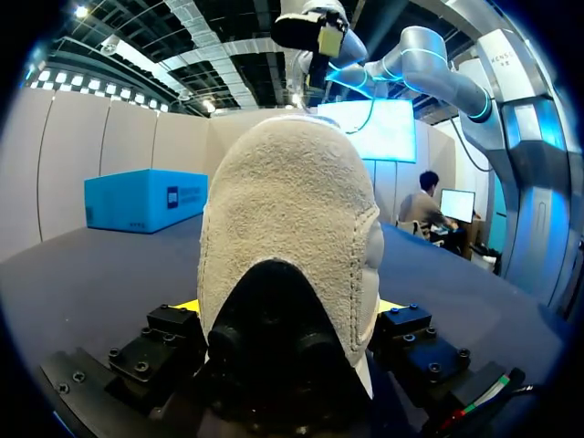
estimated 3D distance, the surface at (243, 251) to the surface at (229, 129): 283.2 centimetres
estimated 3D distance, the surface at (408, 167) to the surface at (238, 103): 515.8 centimetres
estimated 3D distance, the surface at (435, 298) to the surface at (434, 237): 194.4 centimetres
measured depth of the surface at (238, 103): 488.7 centimetres
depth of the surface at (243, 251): 5.3 centimetres
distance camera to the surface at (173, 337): 5.6 centimetres
